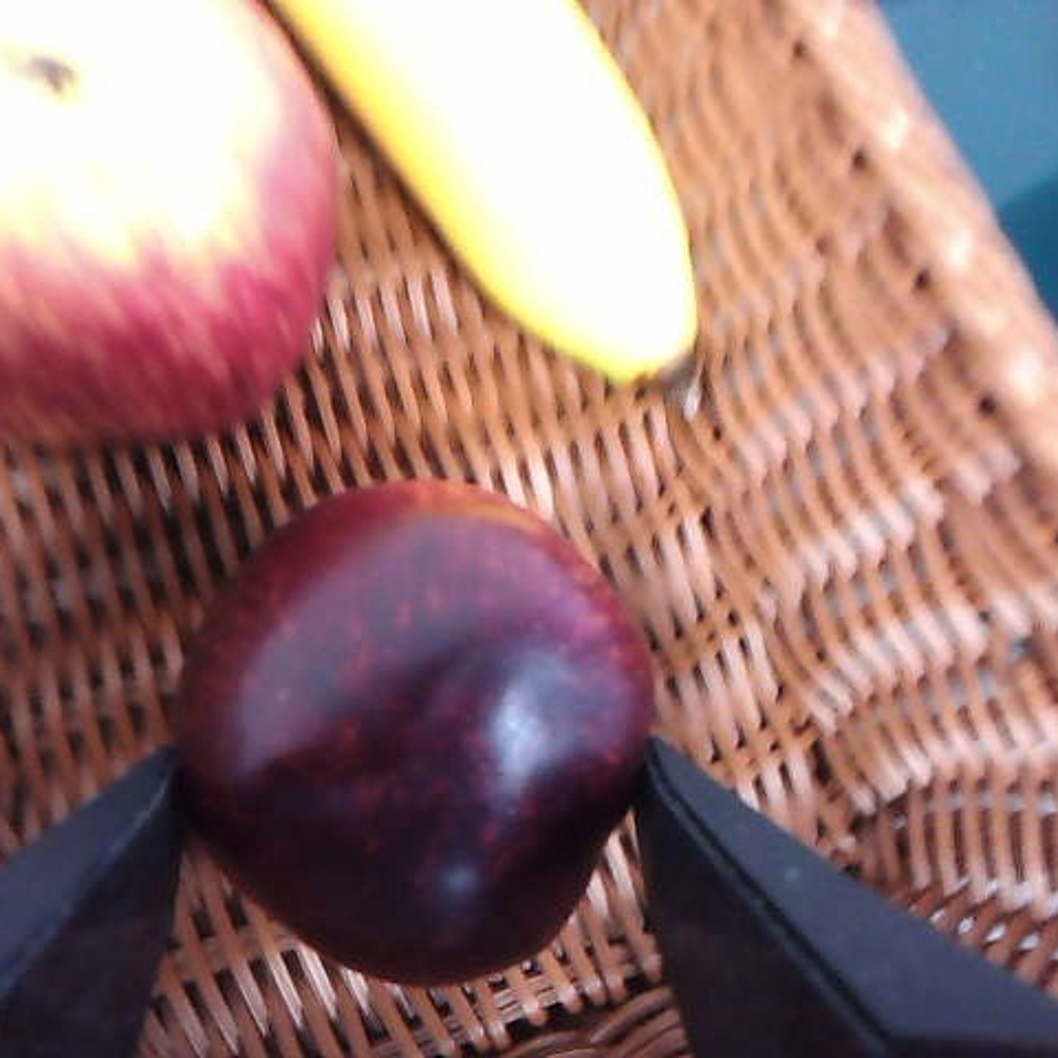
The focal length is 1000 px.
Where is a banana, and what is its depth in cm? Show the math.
Location: (501, 111)
Edges: (428, 214), (620, 73)
Span in the image = sqrt((620 - 428)^2 + (214 - 73)^2) = 238 px
Real span ≈ 3.9 cm
Depth = focal length * real span / span in the image = 1000 * 3.9 / 238 = 16.4 cm
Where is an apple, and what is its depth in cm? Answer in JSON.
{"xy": [80, 197], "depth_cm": 12.2}
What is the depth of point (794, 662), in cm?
17.5
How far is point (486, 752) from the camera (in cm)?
10.1
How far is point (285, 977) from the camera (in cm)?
15.9
